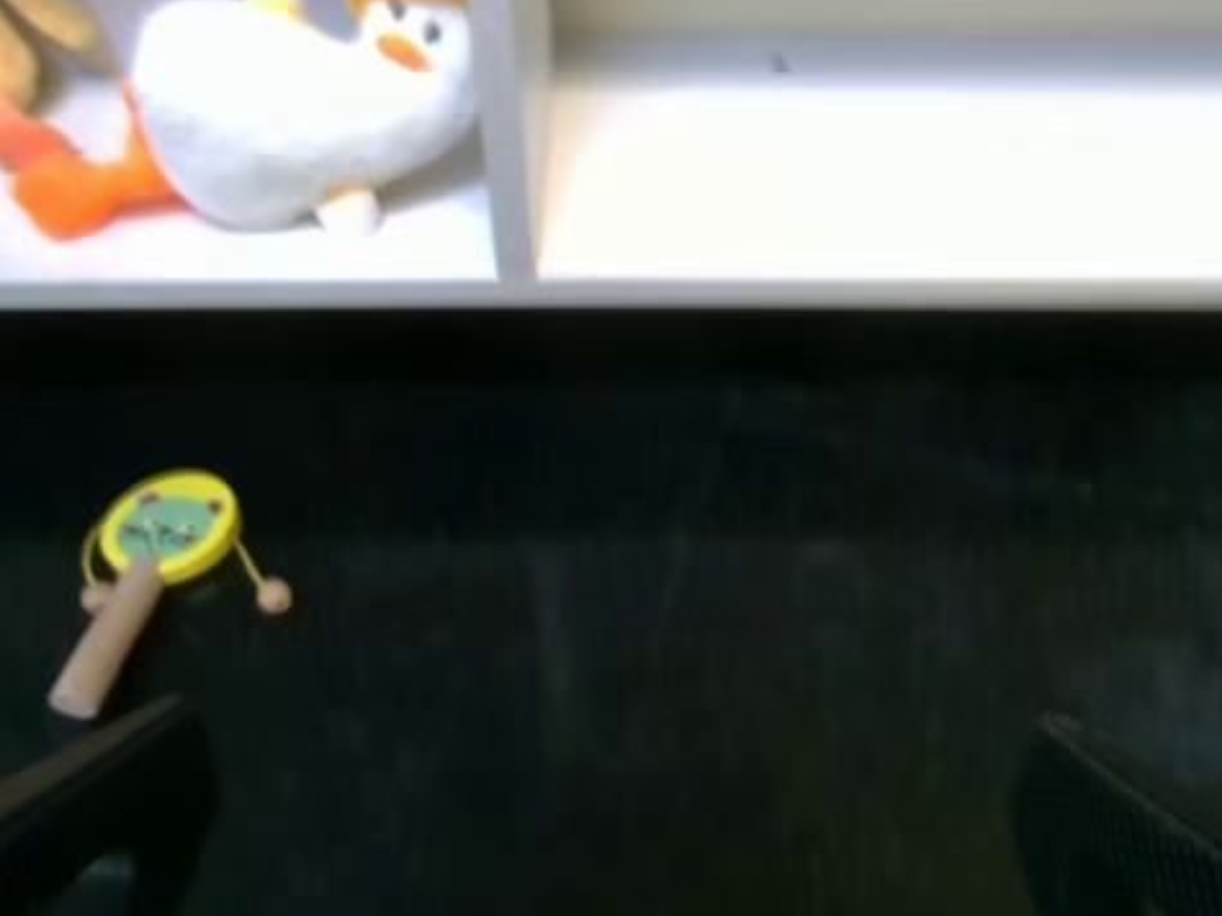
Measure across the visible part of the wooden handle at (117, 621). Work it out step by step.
Real size: about 5.8 cm
Opposite edges: (68, 714), (151, 560)
Size in pixels = sqrt((151 - 68)^2 + (714 - 560)^2) = 175 px
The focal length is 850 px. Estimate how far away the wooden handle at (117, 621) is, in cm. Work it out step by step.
Distance from the camera = focal length * real size / size in pixels = 850 * 5.8 / 175 = 28.2 cm
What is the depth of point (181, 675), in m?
0.296
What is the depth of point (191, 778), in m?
0.092
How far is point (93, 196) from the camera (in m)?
0.298
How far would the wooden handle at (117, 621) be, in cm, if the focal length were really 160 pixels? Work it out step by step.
Distance from the camera = focal length * real size / size in pixels = 160 * 5.8 / 175 = 5.3 cm
